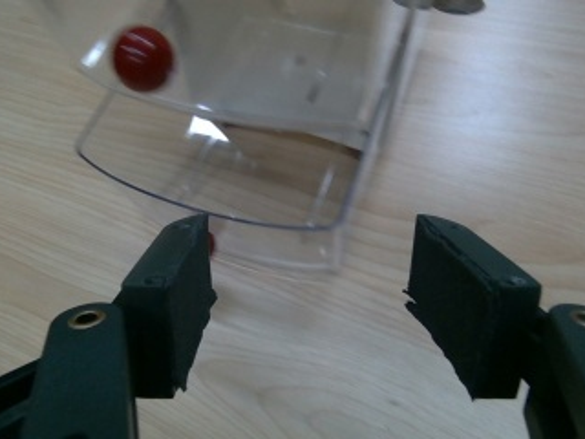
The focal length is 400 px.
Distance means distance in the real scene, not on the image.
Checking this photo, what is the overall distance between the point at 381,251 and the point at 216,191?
3.96 inches

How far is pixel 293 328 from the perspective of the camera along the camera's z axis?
183mm

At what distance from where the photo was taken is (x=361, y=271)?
20.1cm

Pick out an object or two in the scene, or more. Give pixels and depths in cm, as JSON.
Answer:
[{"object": "drawer", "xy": [249, 183], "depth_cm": 23.8}]

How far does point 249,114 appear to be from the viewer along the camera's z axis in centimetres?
27.5

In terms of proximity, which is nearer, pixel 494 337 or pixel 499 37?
pixel 494 337

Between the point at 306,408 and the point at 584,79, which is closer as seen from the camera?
the point at 306,408

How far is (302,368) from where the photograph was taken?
17.2 centimetres

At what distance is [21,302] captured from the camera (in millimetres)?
192

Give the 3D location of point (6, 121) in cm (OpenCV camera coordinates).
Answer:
(-20.8, -7.1, 28.0)

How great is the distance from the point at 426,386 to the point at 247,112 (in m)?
0.201

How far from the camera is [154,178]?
0.796ft

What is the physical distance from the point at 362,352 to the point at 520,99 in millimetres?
219

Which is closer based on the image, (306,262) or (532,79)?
(306,262)

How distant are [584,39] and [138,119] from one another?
35.8 centimetres

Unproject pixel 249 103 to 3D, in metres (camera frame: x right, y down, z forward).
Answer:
(-0.031, -0.083, 0.284)

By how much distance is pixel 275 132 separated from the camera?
10.48 inches

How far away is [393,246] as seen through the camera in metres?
0.210
